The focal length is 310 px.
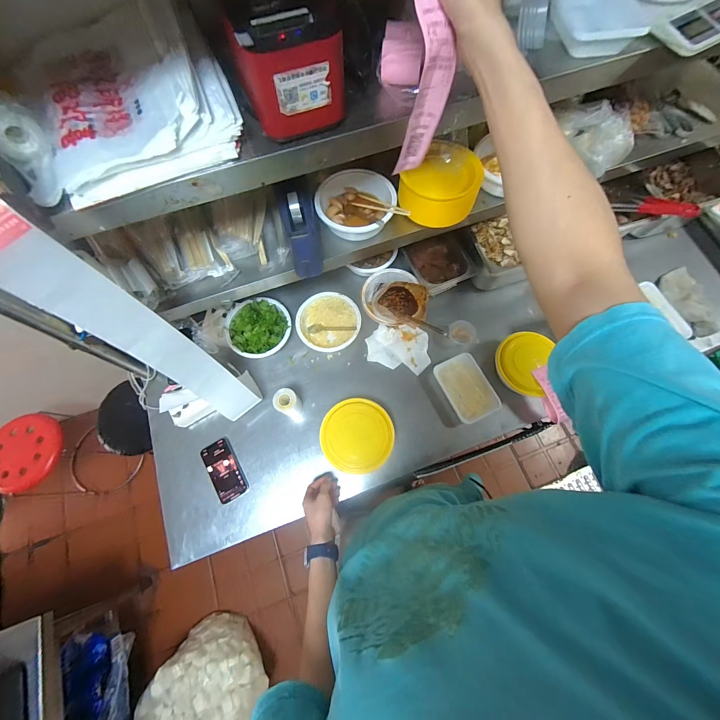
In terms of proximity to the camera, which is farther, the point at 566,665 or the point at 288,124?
the point at 288,124

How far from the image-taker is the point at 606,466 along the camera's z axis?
246mm

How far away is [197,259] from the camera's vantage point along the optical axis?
2.103 ft

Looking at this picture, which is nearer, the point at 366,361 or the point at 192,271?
the point at 192,271

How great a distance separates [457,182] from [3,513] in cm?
250.8

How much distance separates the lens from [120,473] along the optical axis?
157.4 centimetres

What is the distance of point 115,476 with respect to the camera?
1.586 m

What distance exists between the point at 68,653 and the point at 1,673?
323mm

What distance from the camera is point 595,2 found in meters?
0.518

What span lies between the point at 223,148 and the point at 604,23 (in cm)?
65.7

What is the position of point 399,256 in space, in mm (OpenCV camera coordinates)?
(120, -313, 929)

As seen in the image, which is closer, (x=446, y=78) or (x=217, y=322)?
(x=446, y=78)

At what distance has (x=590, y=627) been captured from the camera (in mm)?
178

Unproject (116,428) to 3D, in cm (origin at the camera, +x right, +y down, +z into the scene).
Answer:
(-93.4, 26.4, 117.4)

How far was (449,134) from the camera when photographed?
1.520 feet

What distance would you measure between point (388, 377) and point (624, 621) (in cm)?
66.3

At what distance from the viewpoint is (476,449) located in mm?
758

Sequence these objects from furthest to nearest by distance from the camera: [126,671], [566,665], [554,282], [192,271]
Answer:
[126,671] → [192,271] → [554,282] → [566,665]

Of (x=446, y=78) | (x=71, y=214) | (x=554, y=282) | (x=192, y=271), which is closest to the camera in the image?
(x=554, y=282)

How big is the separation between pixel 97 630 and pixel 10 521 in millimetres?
872

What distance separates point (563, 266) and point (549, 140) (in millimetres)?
119

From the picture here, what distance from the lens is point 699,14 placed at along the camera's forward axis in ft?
1.619

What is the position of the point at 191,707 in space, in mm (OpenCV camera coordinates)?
(-578, 1194, 1052)
